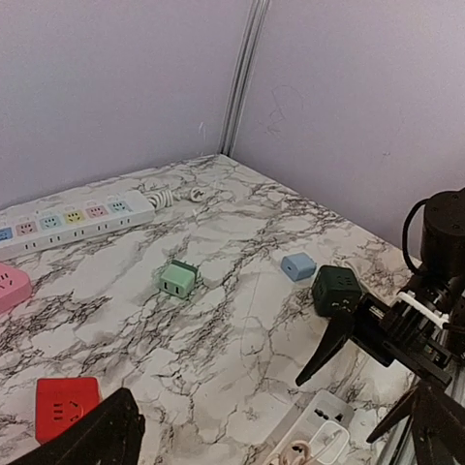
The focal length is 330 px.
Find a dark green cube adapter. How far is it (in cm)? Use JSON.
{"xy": [336, 288], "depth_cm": 45.1}
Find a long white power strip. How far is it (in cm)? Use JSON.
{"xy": [21, 234], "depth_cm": 39.9}
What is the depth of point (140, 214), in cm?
53.6
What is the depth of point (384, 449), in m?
0.307
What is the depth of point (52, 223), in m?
0.441
